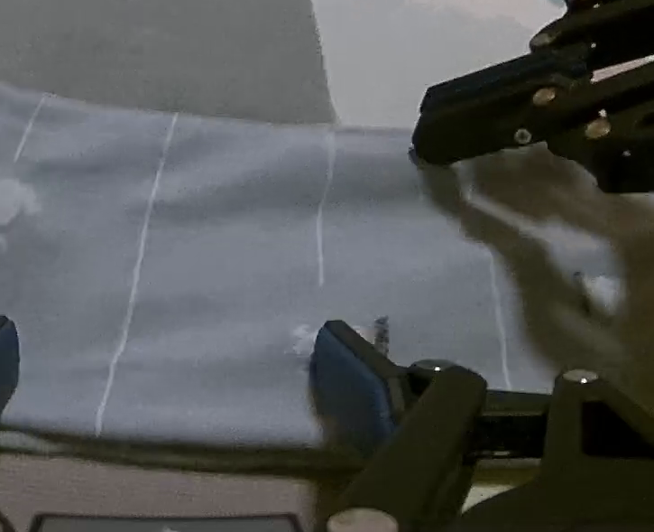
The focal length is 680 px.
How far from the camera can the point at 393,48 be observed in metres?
0.294

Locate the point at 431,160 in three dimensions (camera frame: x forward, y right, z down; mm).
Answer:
(221, 36, -34)

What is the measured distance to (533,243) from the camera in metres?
0.223

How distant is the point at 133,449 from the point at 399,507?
89 millimetres

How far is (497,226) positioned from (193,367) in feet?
0.384

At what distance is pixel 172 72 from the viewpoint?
237 mm

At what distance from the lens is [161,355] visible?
0.157m

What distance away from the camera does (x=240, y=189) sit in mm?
197

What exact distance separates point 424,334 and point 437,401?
0.083 meters

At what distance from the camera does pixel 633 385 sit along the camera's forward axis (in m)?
0.194

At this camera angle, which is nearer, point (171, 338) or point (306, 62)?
point (171, 338)

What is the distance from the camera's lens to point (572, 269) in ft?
0.722

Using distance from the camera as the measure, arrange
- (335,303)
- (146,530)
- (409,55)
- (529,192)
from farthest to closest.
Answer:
(409,55)
(529,192)
(335,303)
(146,530)

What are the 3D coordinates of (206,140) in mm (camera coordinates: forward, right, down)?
(204, -37, -39)

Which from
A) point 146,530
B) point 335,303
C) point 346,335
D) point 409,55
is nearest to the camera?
point 146,530

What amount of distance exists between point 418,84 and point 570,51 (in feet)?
0.305

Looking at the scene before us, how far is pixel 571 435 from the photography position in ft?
0.281

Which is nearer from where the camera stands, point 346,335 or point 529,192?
point 346,335

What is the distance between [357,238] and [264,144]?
0.043 metres

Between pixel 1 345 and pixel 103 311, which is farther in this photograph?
pixel 103 311

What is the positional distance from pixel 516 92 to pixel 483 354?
0.250 feet

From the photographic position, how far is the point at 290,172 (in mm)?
208

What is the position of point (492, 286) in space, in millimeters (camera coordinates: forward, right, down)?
(205, 52, 7)
